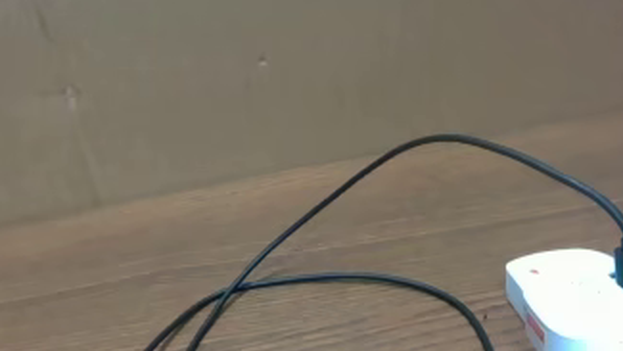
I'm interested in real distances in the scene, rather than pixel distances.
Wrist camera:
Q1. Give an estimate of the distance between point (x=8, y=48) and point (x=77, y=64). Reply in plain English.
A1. Best guess: 2.6 inches.

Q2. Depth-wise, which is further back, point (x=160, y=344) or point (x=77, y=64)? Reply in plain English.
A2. Point (x=77, y=64) sits farther back.

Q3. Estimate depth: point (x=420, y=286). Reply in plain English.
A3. Its depth is about 16.8 inches.

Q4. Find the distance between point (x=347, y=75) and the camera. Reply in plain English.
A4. The depth is 24.4 inches.

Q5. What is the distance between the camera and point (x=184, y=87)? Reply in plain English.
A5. The depth is 23.8 inches.

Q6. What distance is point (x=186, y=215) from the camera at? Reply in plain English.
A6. Around 22.9 inches.

